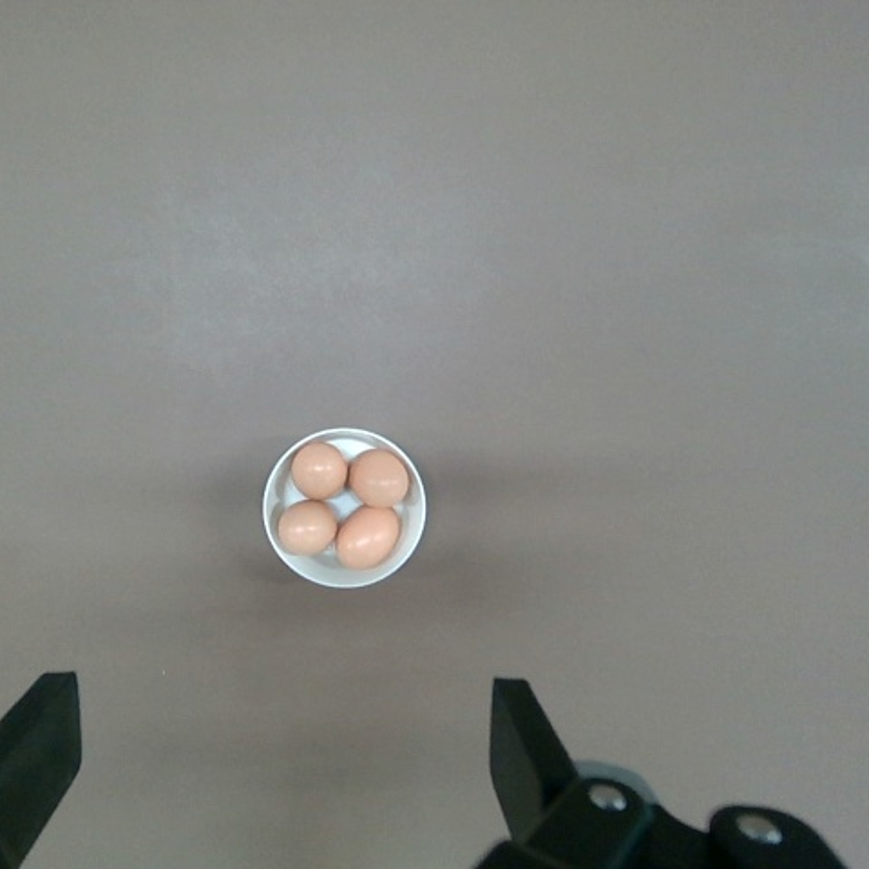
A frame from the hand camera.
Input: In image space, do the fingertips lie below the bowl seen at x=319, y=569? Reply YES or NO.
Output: YES.
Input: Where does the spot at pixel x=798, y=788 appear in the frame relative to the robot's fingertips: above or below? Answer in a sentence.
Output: The spot at pixel x=798, y=788 appears below the robot's fingertips in the frame.
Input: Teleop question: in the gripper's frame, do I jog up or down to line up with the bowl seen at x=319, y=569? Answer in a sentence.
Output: To aim directly at the bowl seen at x=319, y=569, the end effector must shift, in its own frame, down.
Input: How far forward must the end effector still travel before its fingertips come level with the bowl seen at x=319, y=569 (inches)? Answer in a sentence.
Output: The axial distance from the jaws to the bowl seen at x=319, y=569 is 14.1 in.
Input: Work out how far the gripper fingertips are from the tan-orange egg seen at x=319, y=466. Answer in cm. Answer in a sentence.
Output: The tan-orange egg seen at x=319, y=466 lies roughly 34.7 cm from the fingertips.
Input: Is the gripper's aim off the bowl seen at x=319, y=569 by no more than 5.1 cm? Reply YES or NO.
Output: NO
